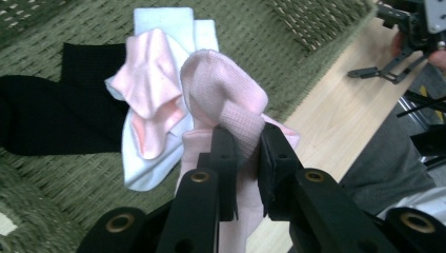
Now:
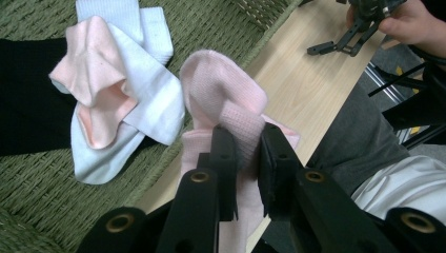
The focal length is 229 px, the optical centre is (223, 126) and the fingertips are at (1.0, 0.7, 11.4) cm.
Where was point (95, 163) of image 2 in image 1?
[142, 172]
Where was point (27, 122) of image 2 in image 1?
[82, 125]
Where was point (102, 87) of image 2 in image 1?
[162, 102]
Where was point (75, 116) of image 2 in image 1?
[127, 124]
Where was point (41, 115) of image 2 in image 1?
[95, 119]
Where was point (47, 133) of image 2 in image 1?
[97, 136]
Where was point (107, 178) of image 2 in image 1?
[150, 186]
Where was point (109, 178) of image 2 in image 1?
[152, 186]
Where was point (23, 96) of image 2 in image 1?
[81, 100]
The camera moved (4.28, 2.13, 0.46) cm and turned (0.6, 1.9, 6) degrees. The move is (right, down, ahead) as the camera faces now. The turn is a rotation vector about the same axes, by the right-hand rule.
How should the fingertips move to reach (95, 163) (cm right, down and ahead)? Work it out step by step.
Match in image 1: (142, 172)
Lens distortion: small
With the camera's turn undone = (142, 172) rotated by (-0.6, -1.9, -6) degrees = (139, 184)
Shift in x = 139 - 95 = 44 px
Pixels from centre = 139 - 223 = -84 px
Depth = (focal length * move right - pixels from centre * move ahead) / shift = (229 * 4.28 - (-84) * 0.46) / 44 = (980.12 - (-38.64)) / 44 = 1018.76 / 44 = 23.2 cm
Right of the camera = (x - centre x) * depth / focal length = (95 - 223) * 23.2 / 229 = -13.0 cm
Down from the camera = (y - centre y) * depth / focal length = (163 - 126) * 23.2 / 229 = 3.7 cm
Offset = (right, down, depth) - fingertips = (-13.0, 3.7, 23.2) - (1.0, 0.7, 11.4) = (-14.0, 3.0, 11.8) cm
Between the fingers? no
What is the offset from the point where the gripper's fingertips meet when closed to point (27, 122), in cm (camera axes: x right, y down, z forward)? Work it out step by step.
Match in image 1: (82, 125)
Lens distortion: small
With the camera's turn undone = (82, 125) rotated by (-0.6, -1.9, -6) degrees = (72, 143)
Shift in x = 72 - 27 = 45 px
Pixels from centre = 72 - 223 = -151 px
Depth = (focal length * move right - pixels from centre * move ahead) / shift = (229 * 4.28 - (-151) * 0.46) / 45 = (980.12 - (-69.46)) / 45 = 1049.58 / 45 = 23.3 cm
Right of the camera ≈ -20.1 cm
Down from the camera ≈ -0.4 cm
Offset = (right, down, depth) - fingertips = (-20.1, -0.4, 23.3) - (1.0, 0.7, 11.4) = (-21.1, -1.1, 11.9) cm
Between the fingers? no
